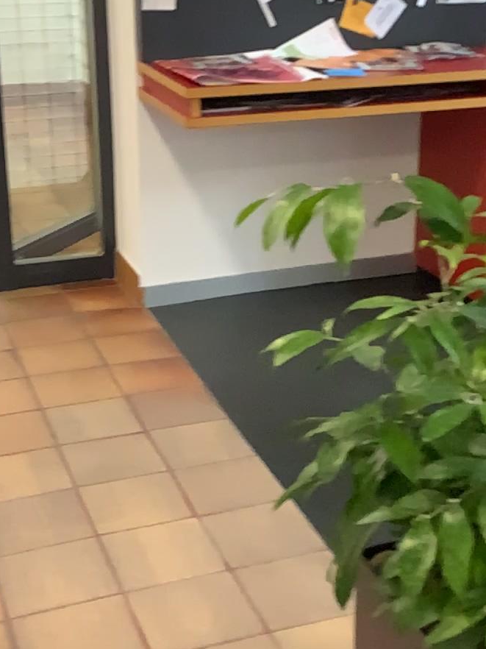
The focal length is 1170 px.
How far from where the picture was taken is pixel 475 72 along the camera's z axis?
3.89 meters

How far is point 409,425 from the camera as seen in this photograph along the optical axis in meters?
1.62

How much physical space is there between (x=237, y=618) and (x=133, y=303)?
194 cm

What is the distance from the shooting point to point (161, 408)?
137 inches

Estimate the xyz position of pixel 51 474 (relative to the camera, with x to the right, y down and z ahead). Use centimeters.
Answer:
(-50, 39, 311)

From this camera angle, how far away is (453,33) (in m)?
4.23

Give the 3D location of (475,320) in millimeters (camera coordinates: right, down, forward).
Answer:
(324, -6, 1630)

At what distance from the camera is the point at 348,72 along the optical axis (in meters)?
3.86

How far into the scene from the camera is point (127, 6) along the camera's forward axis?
151 inches

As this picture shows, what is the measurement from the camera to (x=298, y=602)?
2578 mm

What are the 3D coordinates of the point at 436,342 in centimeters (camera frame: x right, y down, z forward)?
(26, 2, 155)

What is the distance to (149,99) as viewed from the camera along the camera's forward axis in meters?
3.81

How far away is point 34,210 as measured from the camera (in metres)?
4.83
